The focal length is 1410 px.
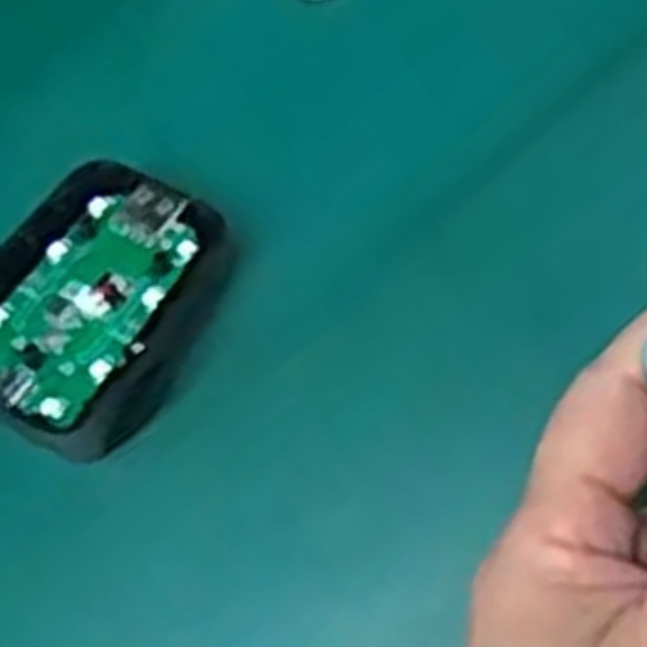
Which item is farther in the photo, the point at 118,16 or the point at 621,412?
the point at 118,16

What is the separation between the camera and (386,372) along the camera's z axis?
355mm

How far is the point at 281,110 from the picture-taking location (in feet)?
1.228

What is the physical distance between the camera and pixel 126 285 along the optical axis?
0.340 metres

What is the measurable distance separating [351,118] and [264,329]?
6.0cm

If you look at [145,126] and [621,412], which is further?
[145,126]

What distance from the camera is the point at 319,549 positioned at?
34.4cm

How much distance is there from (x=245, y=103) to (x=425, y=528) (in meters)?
0.122

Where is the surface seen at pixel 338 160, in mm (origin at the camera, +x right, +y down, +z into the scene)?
(4, -43, 369)

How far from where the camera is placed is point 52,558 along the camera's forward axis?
0.357 meters

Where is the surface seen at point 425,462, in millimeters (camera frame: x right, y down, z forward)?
(25, 34, 348)

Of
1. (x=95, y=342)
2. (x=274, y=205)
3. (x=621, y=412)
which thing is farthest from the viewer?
(x=274, y=205)

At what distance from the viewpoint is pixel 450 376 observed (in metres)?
0.354

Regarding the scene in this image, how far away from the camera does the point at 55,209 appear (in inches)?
13.65

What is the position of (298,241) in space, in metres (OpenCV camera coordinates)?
(-0.006, -0.021, 0.365)

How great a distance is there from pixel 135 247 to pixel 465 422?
91 millimetres

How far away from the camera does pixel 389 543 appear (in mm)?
342

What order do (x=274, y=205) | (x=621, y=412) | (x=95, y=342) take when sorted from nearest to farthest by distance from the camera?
(x=621, y=412), (x=95, y=342), (x=274, y=205)

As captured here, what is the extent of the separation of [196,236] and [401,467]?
7.6 centimetres

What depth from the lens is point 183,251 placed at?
13.62 inches

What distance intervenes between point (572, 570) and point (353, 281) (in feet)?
0.462

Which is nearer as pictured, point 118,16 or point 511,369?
point 511,369

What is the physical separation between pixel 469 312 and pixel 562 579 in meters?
0.132
